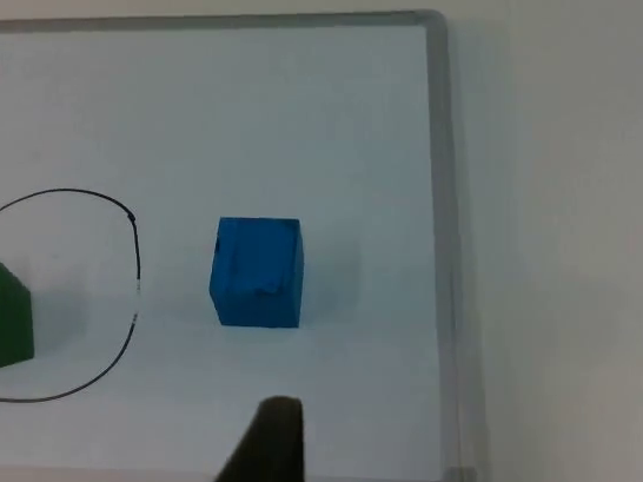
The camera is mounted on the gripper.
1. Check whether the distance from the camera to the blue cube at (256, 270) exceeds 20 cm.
yes
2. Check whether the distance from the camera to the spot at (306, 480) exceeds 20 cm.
yes
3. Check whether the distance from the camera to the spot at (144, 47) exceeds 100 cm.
no
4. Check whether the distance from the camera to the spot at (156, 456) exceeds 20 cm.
yes
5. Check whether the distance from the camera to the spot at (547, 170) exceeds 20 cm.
yes
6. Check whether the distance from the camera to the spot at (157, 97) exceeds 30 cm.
yes
